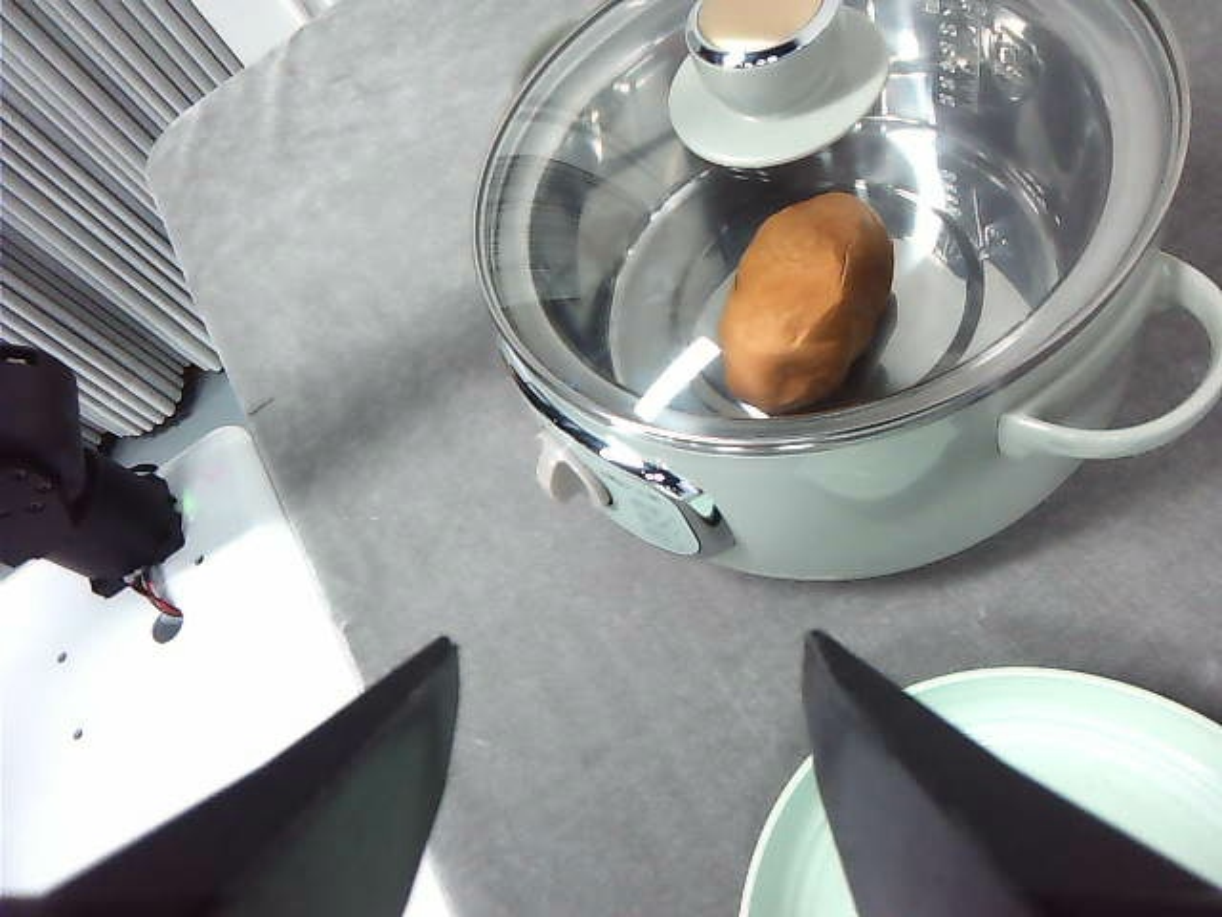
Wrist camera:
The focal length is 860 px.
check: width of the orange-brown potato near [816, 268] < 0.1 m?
Yes.
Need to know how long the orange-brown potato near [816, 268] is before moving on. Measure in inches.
3.4 in.
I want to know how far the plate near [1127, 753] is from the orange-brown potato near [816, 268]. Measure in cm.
20.2 cm.
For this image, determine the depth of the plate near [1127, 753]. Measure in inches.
11.8 in.
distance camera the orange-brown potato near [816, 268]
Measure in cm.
31.8 cm.
